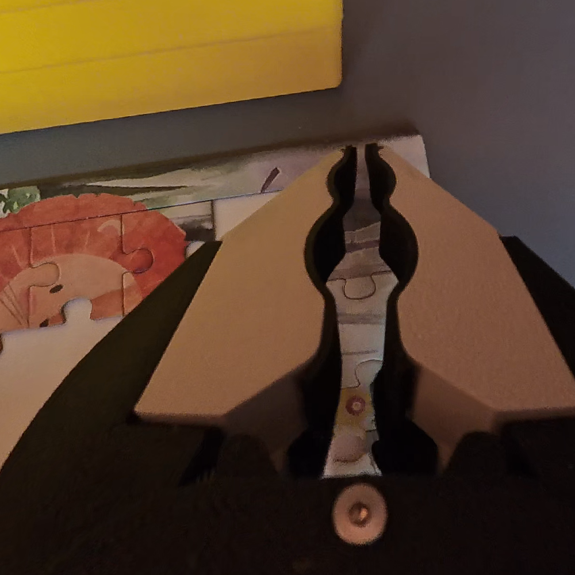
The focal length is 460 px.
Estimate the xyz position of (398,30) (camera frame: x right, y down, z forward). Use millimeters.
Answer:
(40, -94, 148)

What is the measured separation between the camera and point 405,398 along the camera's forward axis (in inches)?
3.01

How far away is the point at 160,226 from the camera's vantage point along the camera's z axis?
0.167m

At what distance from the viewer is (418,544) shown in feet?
0.173

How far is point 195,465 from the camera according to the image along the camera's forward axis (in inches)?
2.67

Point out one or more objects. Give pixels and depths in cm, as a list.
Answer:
- yellow bin [115,10]: 9.3 cm

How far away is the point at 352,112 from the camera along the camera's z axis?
15.3 cm

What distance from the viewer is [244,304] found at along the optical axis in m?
0.086

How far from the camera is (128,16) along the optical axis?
0.096 meters

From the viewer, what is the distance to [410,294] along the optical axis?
8.2 centimetres

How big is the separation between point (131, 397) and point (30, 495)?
1.4cm

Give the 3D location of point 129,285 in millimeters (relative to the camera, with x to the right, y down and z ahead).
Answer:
(-50, -4, 170)
